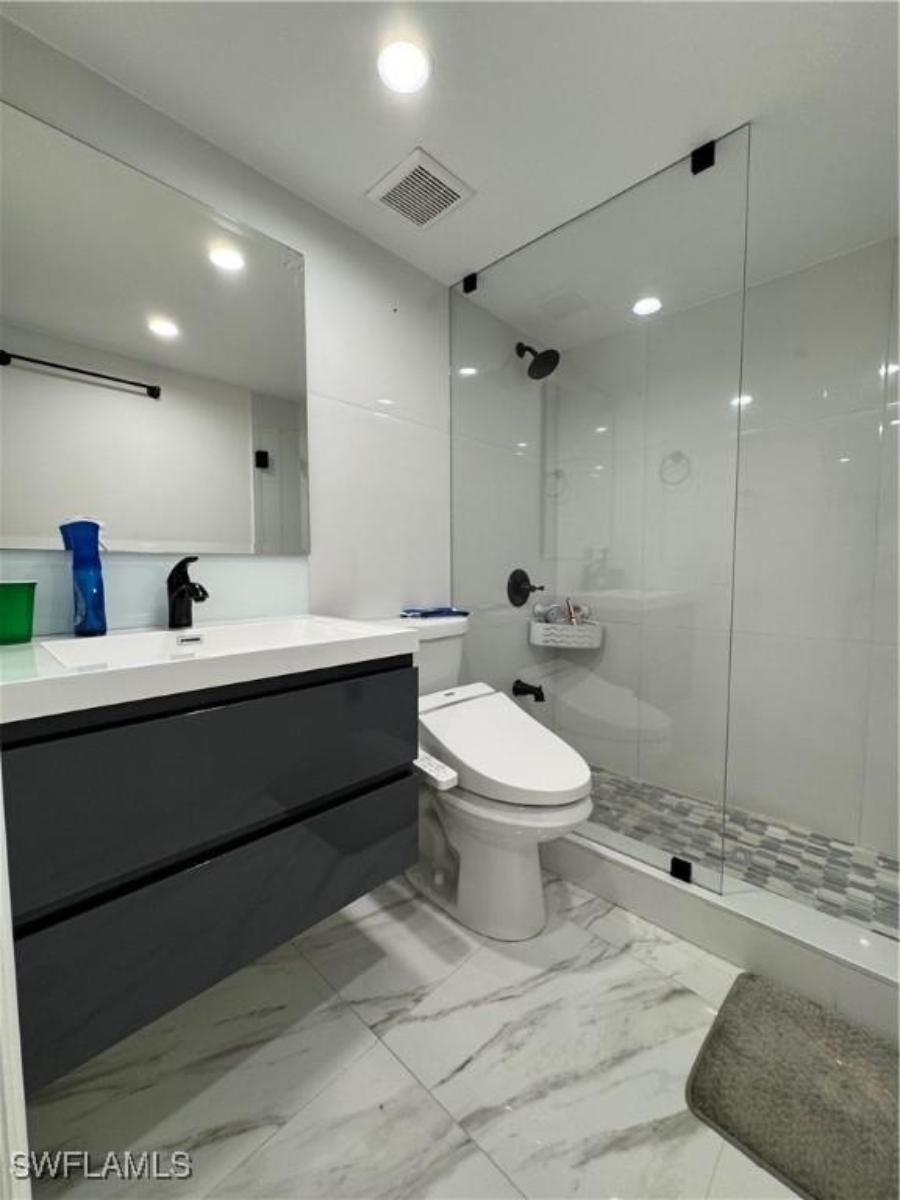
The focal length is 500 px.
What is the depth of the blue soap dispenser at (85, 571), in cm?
103.3
